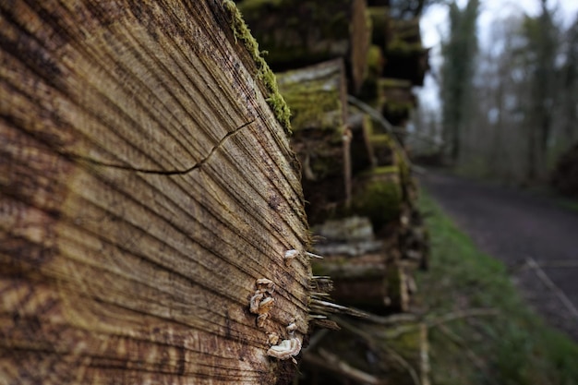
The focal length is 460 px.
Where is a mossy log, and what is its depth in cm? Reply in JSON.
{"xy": [319, 133], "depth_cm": 88.8}
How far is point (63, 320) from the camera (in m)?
0.377
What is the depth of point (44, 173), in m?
0.374
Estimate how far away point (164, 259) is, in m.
0.432
